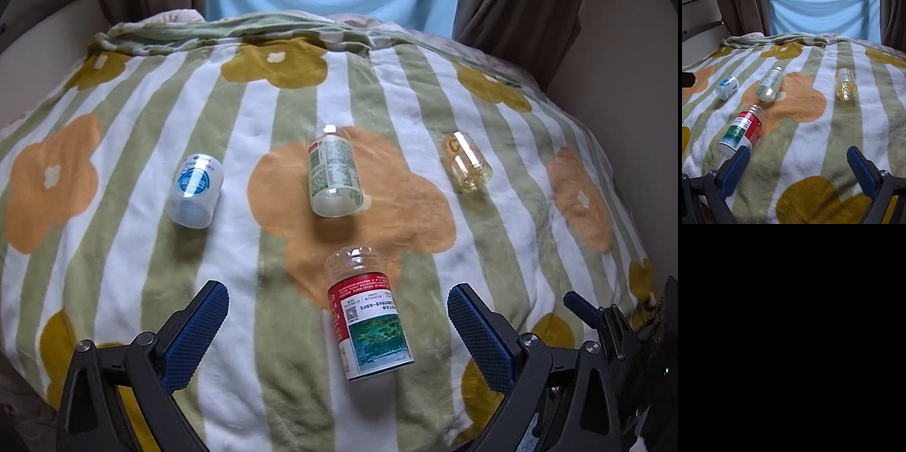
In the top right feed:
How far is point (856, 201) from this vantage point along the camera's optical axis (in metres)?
0.140

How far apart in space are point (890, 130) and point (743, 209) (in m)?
0.344

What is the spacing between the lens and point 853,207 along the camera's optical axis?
0.443 ft

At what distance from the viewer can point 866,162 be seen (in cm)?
8.0

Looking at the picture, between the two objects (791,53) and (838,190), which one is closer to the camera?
(838,190)

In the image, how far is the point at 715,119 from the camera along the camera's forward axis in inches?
12.15

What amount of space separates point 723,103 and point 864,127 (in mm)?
423

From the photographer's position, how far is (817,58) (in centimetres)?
49.8

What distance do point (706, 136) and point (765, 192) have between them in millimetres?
223

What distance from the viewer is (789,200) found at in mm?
159

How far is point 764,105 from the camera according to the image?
33.2cm

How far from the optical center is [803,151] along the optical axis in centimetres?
21.3

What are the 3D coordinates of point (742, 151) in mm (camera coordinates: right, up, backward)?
(-48, -36, -101)

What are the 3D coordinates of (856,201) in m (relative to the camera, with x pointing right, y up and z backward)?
(0.101, -0.148, -0.140)

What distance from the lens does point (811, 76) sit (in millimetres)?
404

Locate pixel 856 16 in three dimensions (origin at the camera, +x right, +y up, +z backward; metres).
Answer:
(0.553, 0.863, -0.728)

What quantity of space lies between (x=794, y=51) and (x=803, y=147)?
1.686 ft

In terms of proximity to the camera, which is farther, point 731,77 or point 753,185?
point 731,77

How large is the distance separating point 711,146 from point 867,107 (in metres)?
0.406

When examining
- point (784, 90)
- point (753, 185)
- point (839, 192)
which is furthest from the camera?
point (784, 90)

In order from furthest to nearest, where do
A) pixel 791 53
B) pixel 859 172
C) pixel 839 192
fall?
pixel 791 53, pixel 839 192, pixel 859 172

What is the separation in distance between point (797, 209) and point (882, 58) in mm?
604

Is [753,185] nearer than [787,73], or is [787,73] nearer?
[753,185]
